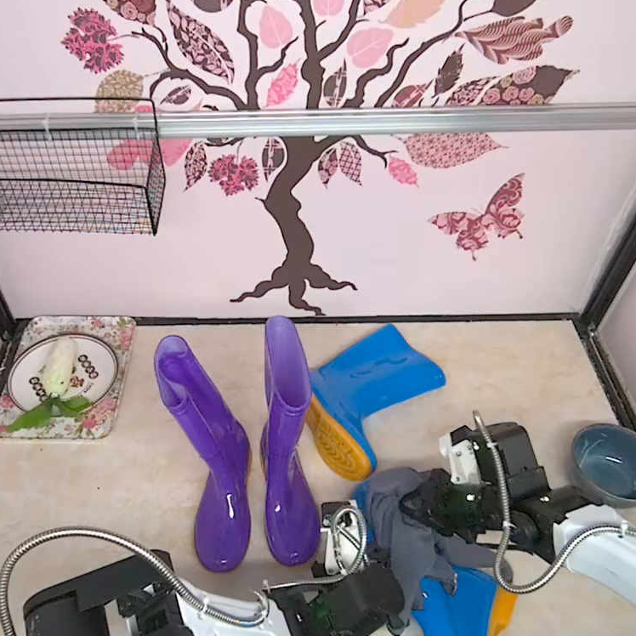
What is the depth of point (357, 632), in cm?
65.7
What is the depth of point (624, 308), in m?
1.198
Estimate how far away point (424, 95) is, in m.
0.944
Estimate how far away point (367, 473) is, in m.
0.953
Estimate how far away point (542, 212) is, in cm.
112.4
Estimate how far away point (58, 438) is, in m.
1.050
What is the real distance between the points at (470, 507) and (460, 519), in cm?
2.5
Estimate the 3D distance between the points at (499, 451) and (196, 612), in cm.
38.2
